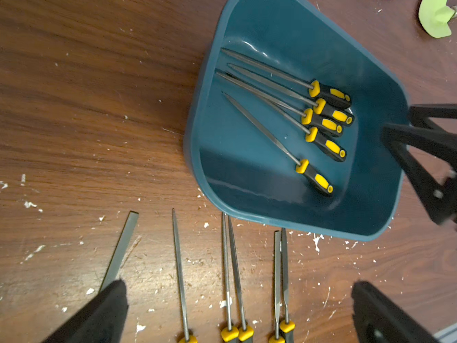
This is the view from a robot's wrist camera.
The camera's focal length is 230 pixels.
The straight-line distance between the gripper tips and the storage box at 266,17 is 19.9 cm.
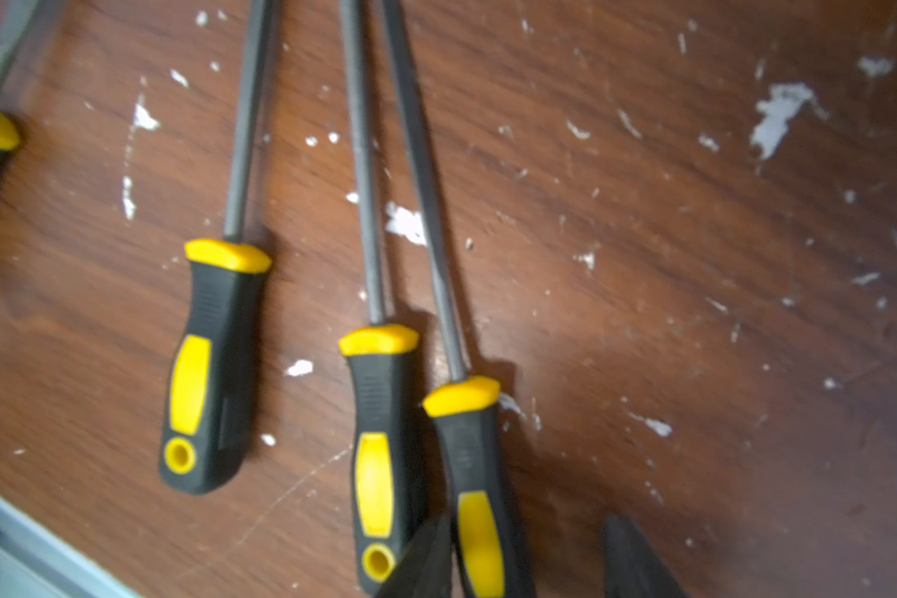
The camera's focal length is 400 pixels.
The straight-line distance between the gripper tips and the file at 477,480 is 1.9 cm.
